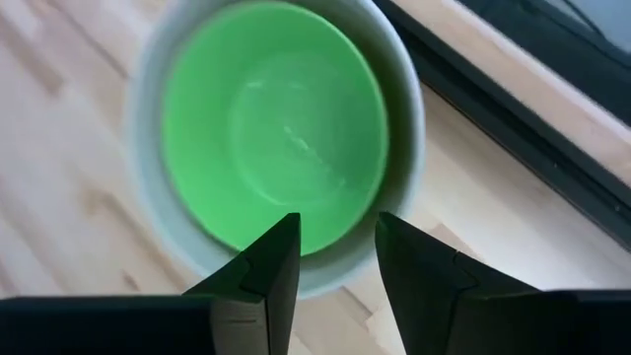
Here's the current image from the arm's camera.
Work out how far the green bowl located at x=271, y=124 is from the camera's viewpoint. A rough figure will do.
Approx. 20 centimetres
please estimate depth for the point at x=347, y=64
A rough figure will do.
Approx. 15 centimetres
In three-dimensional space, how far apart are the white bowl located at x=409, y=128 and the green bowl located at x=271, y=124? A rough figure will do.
Approx. 10 centimetres
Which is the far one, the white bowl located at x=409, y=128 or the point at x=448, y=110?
The point at x=448, y=110
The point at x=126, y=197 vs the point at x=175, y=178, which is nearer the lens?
The point at x=175, y=178
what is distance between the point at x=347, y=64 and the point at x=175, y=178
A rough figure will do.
Approx. 11 centimetres
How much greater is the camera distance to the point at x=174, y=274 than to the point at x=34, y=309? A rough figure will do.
Approx. 23 centimetres
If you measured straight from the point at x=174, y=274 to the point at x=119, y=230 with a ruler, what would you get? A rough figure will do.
Approx. 7 centimetres
